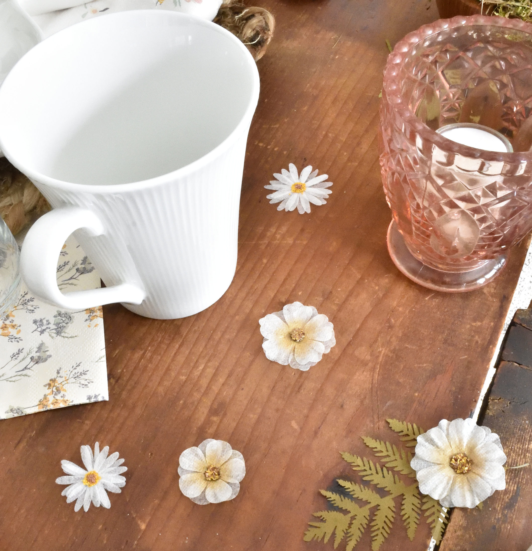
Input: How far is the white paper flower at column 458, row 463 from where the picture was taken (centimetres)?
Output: 37.4 centimetres
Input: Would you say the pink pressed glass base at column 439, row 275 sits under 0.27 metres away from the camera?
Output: no
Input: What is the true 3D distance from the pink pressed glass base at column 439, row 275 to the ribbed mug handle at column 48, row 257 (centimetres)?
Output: 20.4 centimetres
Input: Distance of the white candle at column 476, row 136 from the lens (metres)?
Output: 0.426 metres
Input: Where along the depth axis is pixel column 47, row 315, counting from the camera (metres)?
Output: 0.427 metres
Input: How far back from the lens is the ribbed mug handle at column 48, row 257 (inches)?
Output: 12.7 inches
